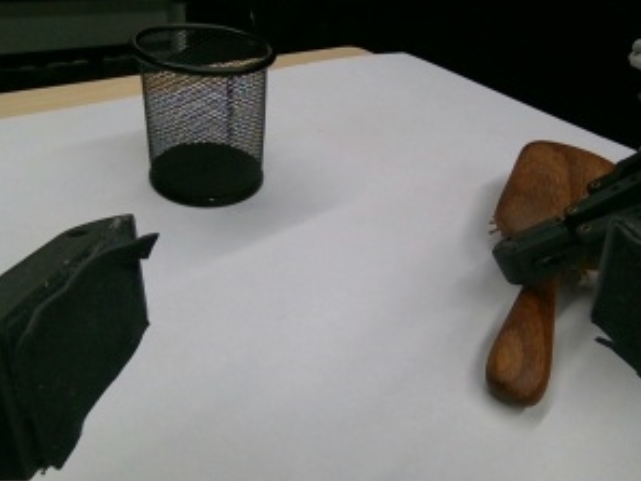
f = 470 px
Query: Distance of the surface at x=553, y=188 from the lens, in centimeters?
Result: I'd estimate 31.9 cm.
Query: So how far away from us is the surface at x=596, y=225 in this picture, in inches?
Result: 9.2 in or so.
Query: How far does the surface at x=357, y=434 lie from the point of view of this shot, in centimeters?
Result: About 21.1 cm from the camera.
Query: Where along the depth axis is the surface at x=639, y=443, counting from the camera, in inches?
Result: 8.8 in or so.
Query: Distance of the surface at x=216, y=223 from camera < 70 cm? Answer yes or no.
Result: Yes.
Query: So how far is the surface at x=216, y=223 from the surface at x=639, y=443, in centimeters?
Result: Roughly 26.9 cm.
